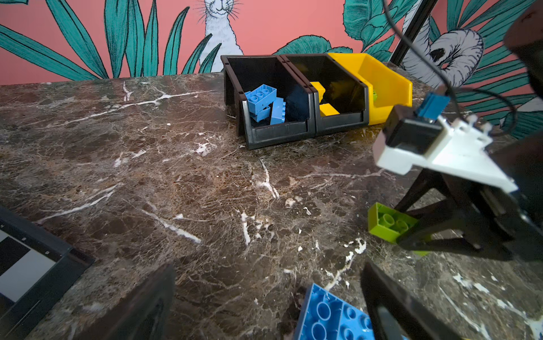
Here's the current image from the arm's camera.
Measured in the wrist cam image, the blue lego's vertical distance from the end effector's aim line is 0.108 m down.
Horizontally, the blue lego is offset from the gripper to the right.
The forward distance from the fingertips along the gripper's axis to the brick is 0.104 m.
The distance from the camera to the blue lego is 0.174 m.
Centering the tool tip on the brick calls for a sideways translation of 0.144 m to the right.
